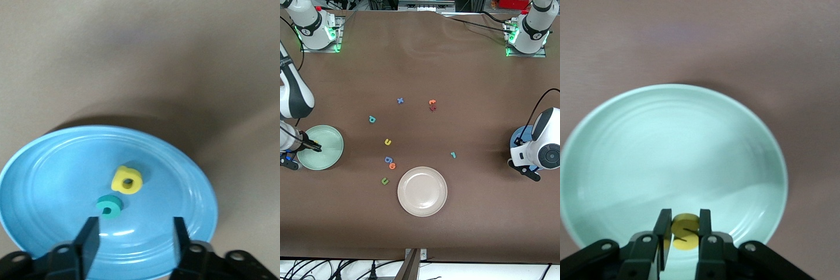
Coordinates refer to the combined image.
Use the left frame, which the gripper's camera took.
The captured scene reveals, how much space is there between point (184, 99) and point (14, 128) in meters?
0.141

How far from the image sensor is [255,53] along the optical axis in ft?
0.515

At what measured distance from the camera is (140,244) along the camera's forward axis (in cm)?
24.4

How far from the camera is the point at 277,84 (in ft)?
0.547

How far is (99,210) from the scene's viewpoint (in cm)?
22.4

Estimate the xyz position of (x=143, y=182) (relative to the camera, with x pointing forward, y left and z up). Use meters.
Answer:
(0.206, -0.004, -0.039)

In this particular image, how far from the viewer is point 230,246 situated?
0.257 m

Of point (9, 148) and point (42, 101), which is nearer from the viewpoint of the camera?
point (42, 101)

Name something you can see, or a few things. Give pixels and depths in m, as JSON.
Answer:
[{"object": "blue plate", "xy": [49, 175], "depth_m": 0.203}]

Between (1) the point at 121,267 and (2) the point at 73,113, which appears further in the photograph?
(1) the point at 121,267

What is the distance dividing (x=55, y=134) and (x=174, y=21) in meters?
0.112

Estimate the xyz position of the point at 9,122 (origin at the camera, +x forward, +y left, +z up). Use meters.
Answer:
(0.189, 0.107, 0.014)

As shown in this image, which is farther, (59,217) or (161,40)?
(59,217)

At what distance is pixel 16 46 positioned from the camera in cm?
16.1

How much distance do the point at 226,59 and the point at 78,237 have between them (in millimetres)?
153

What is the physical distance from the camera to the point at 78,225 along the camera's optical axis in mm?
235

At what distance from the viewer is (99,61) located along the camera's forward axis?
0.536 feet

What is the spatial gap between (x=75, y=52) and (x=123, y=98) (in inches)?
1.83
